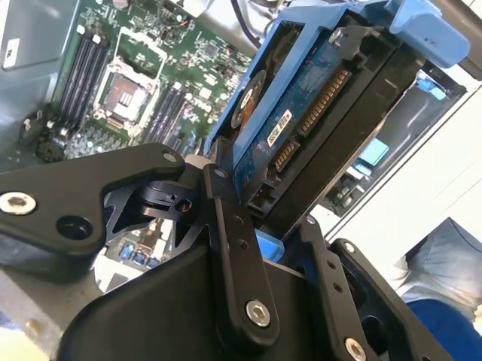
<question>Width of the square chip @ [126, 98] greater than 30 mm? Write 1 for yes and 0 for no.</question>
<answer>1</answer>
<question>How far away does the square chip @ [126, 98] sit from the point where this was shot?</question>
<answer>17.2 in</answer>
